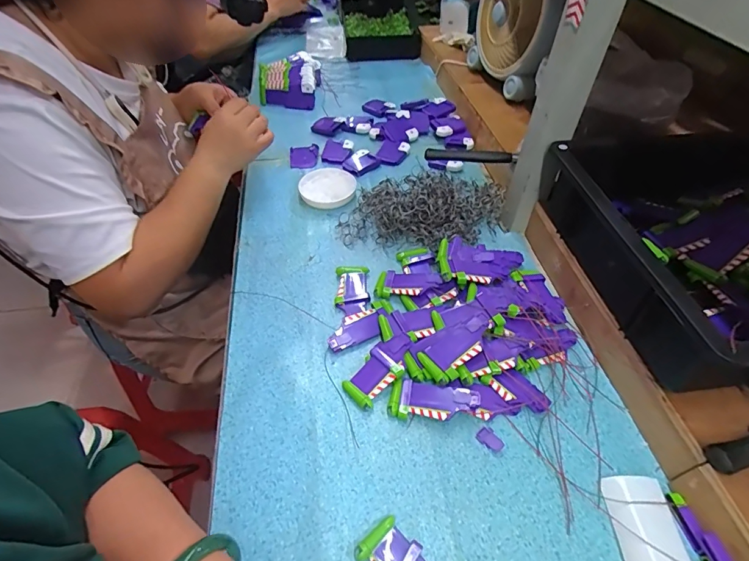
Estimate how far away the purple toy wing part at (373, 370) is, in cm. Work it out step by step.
Endpoints: (408, 337), (352, 399)
Real span ≈ 9.2 cm
Span in the image = √((408 - 352)² + (399 - 337)²) = 84 px
Focal length ≈ 410 px
Depth = focal length · real span / span in the image = 410 · 9.2 / 84 = 44.9 cm
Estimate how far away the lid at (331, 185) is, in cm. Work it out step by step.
Endpoints: (297, 187), (356, 187)
Real span ≈ 9.7 cm
Span in the image = 356 - 297 = 59 px
Depth = focal length · real span / span in the image = 410 · 9.7 / 59 = 67.4 cm
